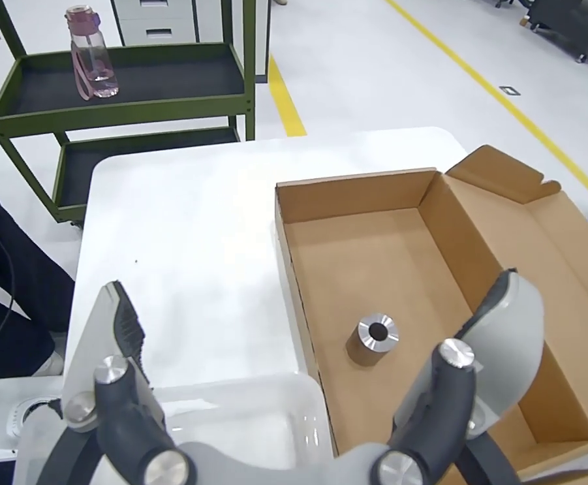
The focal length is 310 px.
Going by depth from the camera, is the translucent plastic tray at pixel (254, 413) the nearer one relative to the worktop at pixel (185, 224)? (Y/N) Y
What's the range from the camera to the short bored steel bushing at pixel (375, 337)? The short bored steel bushing at pixel (375, 337) sits about 28.6 cm away.
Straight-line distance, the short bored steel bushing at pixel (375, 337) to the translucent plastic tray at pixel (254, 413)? Just about 13.2 cm.
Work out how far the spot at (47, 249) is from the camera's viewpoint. It's roughly 108.0 cm from the lens.
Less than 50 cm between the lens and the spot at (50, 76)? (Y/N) N
